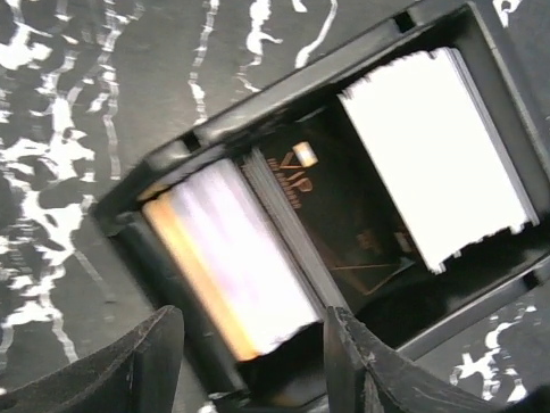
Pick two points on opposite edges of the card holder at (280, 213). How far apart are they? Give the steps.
Actual size ≈ 11.8 cm
Edges: (277, 82), (431, 349)
Size in the image = √((431 - 277)² + (349 - 82)²) = 308 px
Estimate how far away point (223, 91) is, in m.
0.250
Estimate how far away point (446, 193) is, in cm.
20.9
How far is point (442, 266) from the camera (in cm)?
21.5
